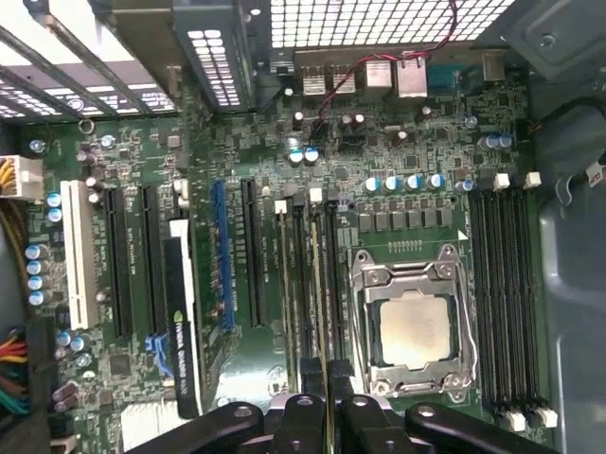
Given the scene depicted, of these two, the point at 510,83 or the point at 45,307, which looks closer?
the point at 45,307

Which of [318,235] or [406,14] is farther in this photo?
[318,235]

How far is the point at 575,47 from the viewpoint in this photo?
0.17m

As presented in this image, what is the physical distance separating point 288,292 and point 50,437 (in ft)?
0.50

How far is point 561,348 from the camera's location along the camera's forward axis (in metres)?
0.23

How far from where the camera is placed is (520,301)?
0.795 feet

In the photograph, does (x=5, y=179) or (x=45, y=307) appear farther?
(x=45, y=307)

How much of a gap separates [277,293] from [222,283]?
0.04m

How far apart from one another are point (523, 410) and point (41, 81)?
0.32 metres

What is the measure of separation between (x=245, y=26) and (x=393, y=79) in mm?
91

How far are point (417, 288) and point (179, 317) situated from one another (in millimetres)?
144

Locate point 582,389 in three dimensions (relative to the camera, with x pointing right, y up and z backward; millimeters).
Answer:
(167, -94, -221)

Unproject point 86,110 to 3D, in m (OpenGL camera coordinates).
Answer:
(-0.124, 0.070, -0.212)

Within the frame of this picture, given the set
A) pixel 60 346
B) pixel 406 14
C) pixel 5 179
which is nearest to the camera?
pixel 406 14

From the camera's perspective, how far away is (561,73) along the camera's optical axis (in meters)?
0.19

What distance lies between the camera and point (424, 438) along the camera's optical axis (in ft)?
0.34

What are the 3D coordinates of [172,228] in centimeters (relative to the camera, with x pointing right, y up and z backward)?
(-5.9, 0.1, -17.0)

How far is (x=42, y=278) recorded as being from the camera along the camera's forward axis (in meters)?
0.22

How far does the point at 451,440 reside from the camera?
9.9 centimetres

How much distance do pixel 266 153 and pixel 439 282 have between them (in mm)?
135

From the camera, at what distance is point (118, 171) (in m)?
0.23

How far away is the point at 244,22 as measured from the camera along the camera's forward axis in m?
0.16

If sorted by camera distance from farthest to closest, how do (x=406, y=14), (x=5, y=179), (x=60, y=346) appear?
(x=60, y=346)
(x=5, y=179)
(x=406, y=14)
